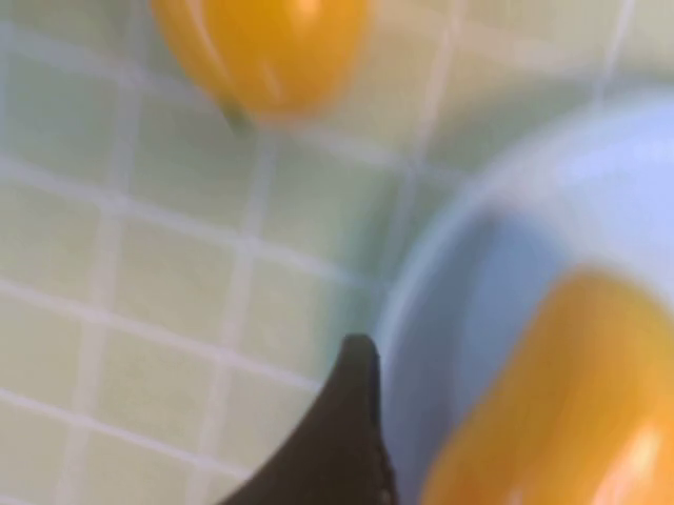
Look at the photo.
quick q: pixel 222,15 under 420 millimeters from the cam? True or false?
true

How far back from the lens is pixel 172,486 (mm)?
255 millimeters

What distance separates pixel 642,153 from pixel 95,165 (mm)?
194 millimeters

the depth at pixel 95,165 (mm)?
244 millimeters

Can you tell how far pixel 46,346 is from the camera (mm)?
253 millimeters

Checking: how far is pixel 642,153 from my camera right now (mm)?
207 millimeters

